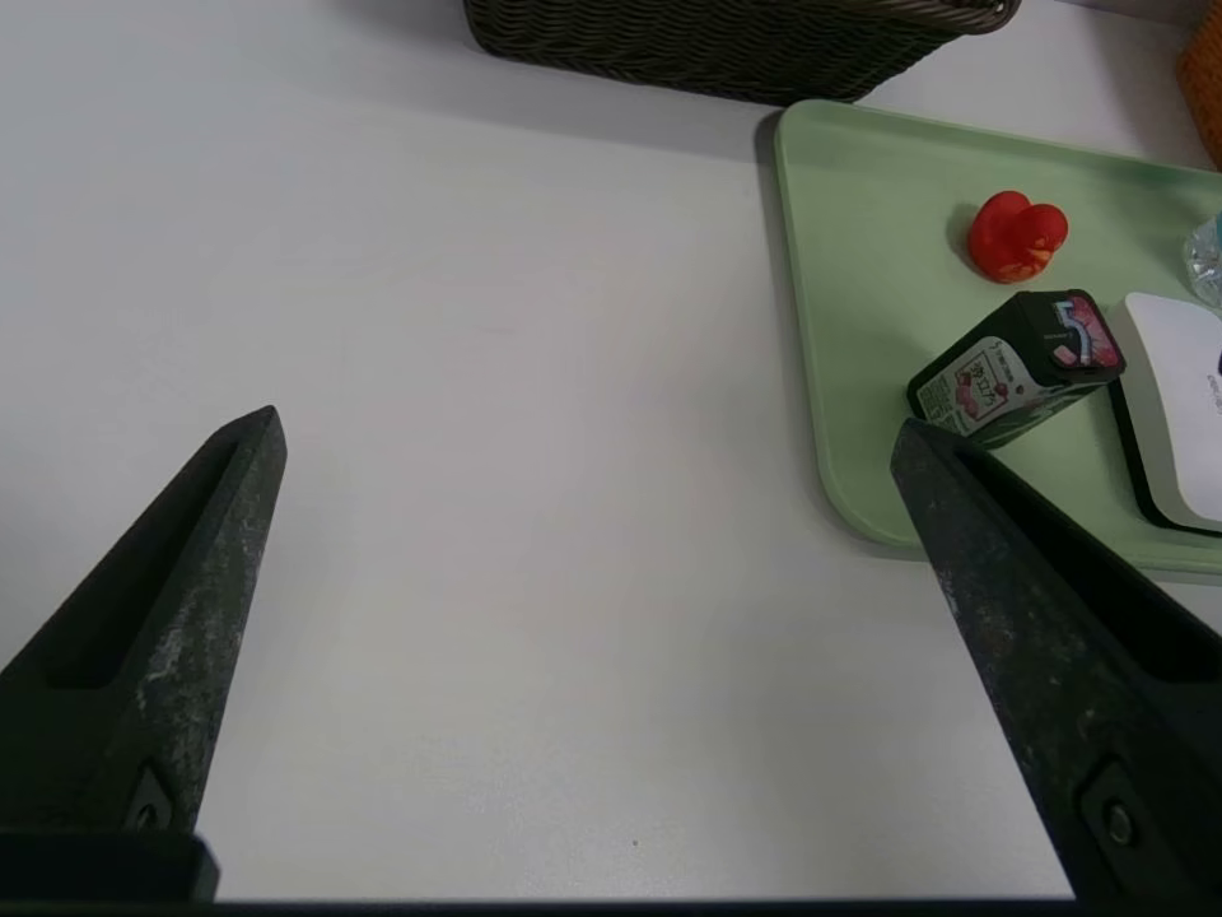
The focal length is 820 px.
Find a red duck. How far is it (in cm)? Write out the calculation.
Location: (1016, 236)
Opposite edges: (974, 219), (1052, 257)
Apparent size = √((1052 − 974)² + (257 − 219)²) = 87 px
True size ≈ 4.4 cm
Distance = focal length × true size / apparent size = 820 × 4.4 / 87 = 41.5 cm
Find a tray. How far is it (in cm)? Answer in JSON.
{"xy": [856, 317], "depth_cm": 41.8}
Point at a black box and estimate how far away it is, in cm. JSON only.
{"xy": [1016, 364], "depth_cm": 33.6}
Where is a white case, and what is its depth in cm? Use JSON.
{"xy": [1198, 413], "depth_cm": 39.3}
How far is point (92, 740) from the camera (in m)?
0.069
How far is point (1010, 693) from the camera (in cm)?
9.4
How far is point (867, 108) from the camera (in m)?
0.469
